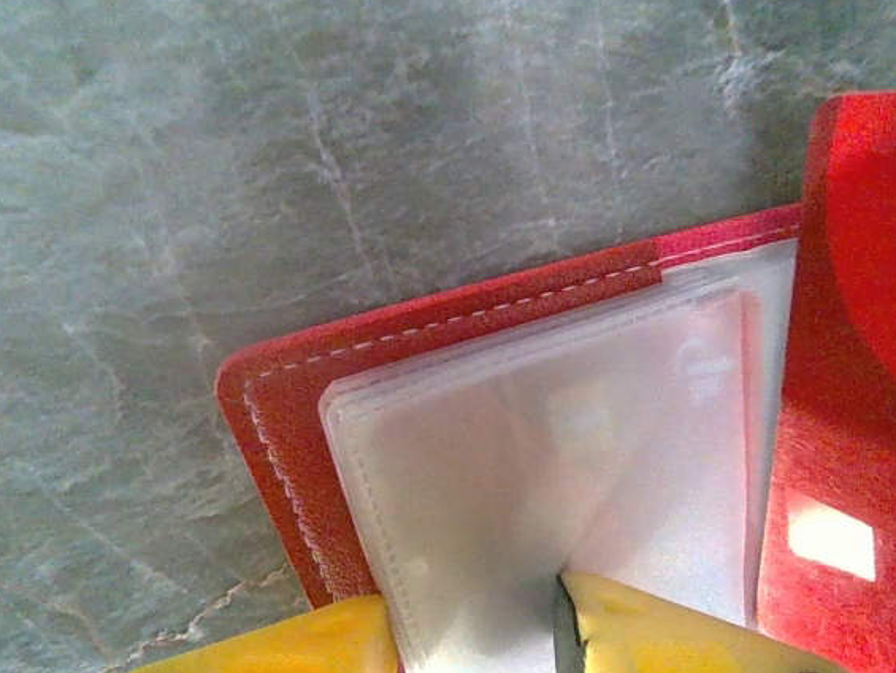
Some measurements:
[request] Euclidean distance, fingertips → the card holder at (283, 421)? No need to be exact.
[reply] 4 centimeters
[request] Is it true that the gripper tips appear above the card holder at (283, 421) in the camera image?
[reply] no
